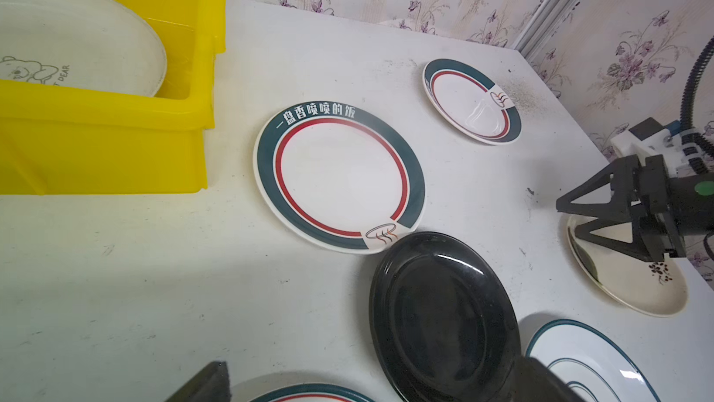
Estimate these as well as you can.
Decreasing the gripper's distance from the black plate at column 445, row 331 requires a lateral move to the right.
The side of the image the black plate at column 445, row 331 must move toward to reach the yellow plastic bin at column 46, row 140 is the left.
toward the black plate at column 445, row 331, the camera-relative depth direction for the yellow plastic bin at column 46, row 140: farther
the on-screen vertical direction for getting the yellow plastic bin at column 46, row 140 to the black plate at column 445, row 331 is down
